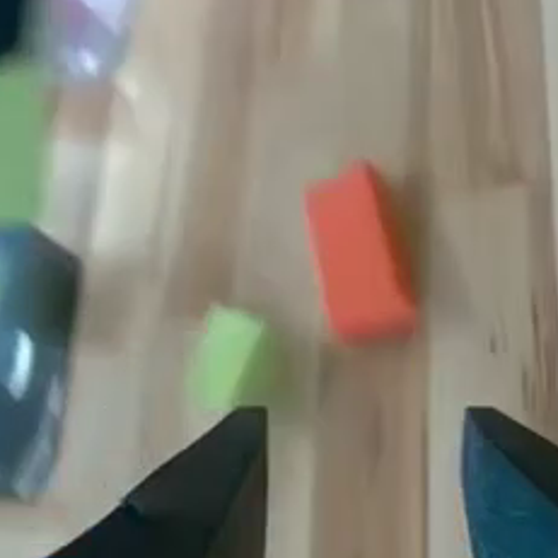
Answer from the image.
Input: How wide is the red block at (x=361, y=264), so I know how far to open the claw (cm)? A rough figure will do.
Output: 3 cm
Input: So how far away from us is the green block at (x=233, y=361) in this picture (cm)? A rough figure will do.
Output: 29 cm
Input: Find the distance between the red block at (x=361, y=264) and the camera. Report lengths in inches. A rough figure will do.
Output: 11 in
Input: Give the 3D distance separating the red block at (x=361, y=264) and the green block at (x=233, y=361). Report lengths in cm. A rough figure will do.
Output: 6 cm
